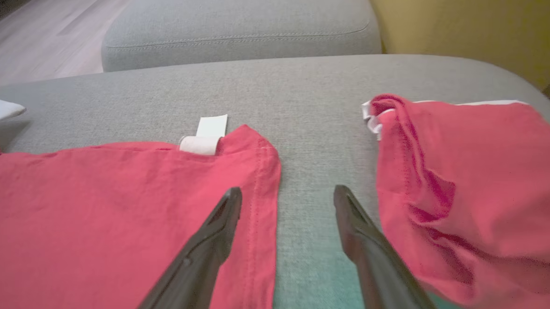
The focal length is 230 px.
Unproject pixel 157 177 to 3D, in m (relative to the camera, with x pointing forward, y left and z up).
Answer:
(0.174, 0.087, -0.017)

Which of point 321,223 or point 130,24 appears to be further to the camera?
point 130,24

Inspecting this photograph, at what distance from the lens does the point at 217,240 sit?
0.254 feet

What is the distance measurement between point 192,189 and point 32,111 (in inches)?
9.39

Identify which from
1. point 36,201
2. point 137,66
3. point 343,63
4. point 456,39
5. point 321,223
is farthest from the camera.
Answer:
point 137,66

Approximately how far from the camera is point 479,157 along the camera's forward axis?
125 millimetres

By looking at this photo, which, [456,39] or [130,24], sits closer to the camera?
[456,39]

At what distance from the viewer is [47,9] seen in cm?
171.3

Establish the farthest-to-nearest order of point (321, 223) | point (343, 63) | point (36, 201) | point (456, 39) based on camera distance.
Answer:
1. point (456, 39)
2. point (343, 63)
3. point (36, 201)
4. point (321, 223)

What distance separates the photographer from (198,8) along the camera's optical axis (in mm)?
444

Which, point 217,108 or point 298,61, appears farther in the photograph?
point 298,61

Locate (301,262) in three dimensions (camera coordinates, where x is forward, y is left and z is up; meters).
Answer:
(0.131, -0.015, -0.064)

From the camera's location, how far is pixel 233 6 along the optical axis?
43.3 cm

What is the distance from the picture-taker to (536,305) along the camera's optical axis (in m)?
0.093

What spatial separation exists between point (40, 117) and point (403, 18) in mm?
544

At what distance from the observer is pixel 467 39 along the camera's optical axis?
344 millimetres

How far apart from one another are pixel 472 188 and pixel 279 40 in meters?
0.372

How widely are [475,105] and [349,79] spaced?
0.115m

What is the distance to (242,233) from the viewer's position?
0.143m

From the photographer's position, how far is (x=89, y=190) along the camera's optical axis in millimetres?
171

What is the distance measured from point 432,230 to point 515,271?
0.047 m

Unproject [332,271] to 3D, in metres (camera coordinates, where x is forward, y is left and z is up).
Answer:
(0.127, -0.033, -0.068)

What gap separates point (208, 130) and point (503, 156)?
0.208m
